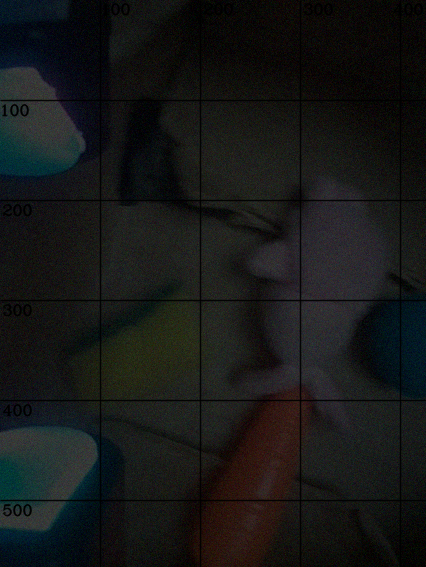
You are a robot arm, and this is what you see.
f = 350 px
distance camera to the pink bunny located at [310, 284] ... 12.4 cm
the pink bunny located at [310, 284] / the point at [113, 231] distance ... 9.1 cm
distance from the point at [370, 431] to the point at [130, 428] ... 10.7 cm
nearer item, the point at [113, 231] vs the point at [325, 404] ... the point at [325, 404]
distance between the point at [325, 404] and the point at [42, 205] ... 15.1 cm
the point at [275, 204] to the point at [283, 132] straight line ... 3.5 cm
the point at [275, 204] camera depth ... 15.9 cm
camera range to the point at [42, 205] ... 16.2 cm
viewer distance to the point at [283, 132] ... 16.2 cm
